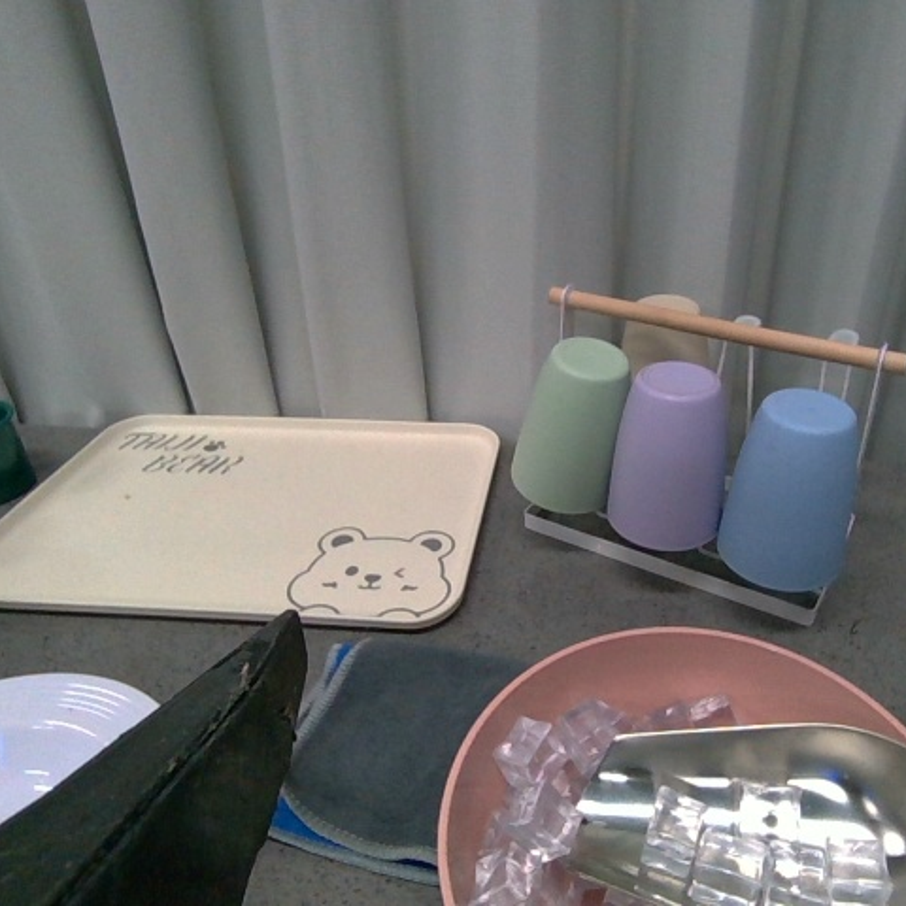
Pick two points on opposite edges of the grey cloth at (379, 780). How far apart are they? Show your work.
Physical size ~ 12.7 cm
Edges: (351, 862), (428, 645)
Apparent size = sqrt((428 - 351)**2 + (862 - 645)**2) = 230 px
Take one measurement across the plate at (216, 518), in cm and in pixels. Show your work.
Physical size ~ 38.9 cm
Edges: (12, 510), (478, 527)
Apparent size = sqrt((478 - 12)**2 + (527 - 510)**2) = 466 px
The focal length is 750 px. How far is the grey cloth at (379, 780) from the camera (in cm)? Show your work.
Depth = focal length * physical size / apparent size = 750 * 12.7 / 230 = 41.4 cm
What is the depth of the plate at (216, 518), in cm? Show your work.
Depth = focal length * physical size / apparent size = 750 * 38.9 / 466 = 62.6 cm
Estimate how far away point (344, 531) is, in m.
0.59
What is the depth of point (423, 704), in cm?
42.7
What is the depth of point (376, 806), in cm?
37.4
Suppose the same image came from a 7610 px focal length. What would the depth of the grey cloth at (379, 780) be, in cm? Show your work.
Depth = focal length * physical size / apparent size = 7610 * 12.7 / 230 = 420.2 cm
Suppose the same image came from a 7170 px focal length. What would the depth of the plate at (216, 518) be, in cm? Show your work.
Depth = focal length * physical size / apparent size = 7170 * 38.9 / 466 = 598.5 cm
